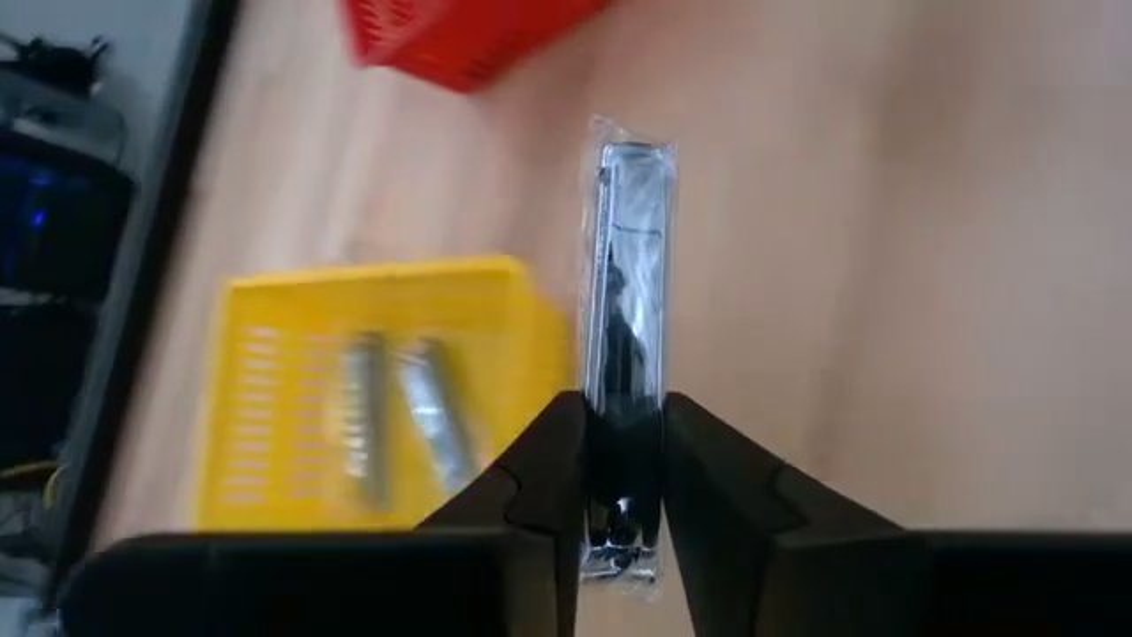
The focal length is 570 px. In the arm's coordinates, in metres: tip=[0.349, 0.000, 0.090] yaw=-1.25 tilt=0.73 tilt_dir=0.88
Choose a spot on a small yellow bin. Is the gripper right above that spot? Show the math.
Small yellow bin: at (466, 301)
Spot straight below the gripper: (623, 423)
Error right in the image ≈ -0.085 m
Error up in the image ≈ 0.054 m
Image right, in the arm's axes = (cos(yaw), sin(yaw)) = (cos(-1.25), sin(-1.25)) = (0.315, -0.949)
Image up, in the arm's axes = (-sin(yaw), cos(yaw)) = (0.949, 0.315)
Move = error right · image right + error up · image up = -0.085 · (0.315, -0.949) + 0.054 · (0.949, 0.315) = (0.024, 0.098) m
Target = tip + move = (0.349, 0.000) + (0.024, 0.098) = (0.373, 0.098) m
Length of the move = √(0.024² + 0.098²) = 0.101 m
Lined up (within 0.02 m)? 0.101 ≥ 0.02, so no
